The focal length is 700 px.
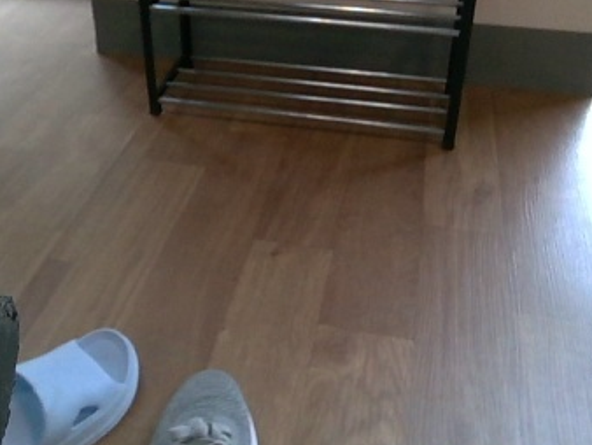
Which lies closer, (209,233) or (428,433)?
(428,433)

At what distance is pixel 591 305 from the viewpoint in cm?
81.7

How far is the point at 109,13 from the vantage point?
4.239 feet

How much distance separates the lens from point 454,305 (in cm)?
81.0

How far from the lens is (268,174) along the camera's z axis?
3.309 feet

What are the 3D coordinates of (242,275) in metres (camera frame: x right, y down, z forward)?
(-0.065, 0.062, 0.836)

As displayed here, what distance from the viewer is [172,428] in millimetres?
589

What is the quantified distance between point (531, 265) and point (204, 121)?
54.4cm

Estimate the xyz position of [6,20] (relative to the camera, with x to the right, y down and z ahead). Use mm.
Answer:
(-630, -439, 1445)

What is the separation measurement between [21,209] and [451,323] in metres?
0.57

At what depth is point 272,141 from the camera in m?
1.08

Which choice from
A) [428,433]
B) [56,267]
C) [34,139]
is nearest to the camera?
[428,433]

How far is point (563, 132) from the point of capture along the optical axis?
1125mm

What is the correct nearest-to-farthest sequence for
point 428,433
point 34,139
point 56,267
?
point 428,433 → point 56,267 → point 34,139

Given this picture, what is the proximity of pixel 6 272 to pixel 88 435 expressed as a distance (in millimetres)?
280

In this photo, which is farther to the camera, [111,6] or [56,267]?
[111,6]

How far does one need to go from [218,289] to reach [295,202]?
0.20 meters

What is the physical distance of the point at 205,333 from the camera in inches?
30.11

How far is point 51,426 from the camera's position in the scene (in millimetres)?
620

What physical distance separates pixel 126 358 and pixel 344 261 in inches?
11.52

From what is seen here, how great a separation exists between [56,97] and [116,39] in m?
0.21

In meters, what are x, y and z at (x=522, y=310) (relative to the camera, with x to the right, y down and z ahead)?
(0.253, 0.098, 0.809)

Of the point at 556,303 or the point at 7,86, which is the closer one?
the point at 556,303
